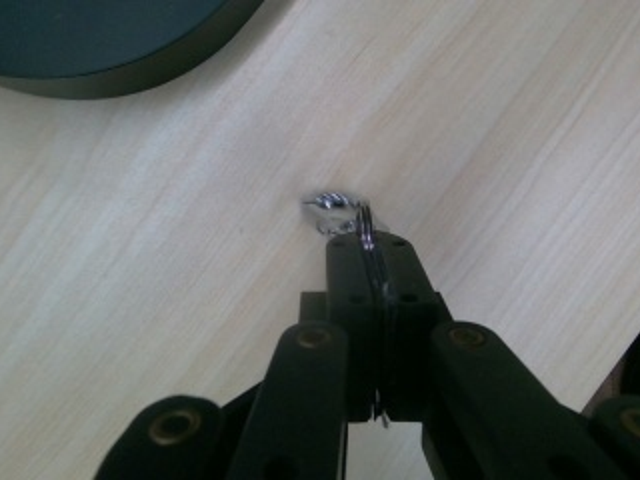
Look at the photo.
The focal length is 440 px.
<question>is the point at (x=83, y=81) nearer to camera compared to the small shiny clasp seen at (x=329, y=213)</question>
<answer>yep</answer>
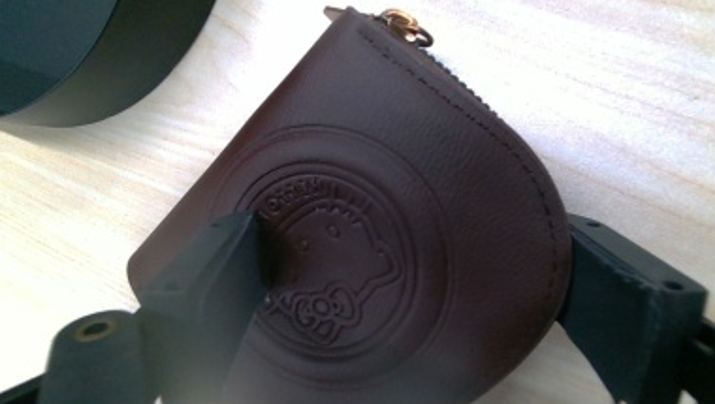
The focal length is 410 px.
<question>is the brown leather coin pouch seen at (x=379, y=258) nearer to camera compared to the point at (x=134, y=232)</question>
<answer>yep</answer>
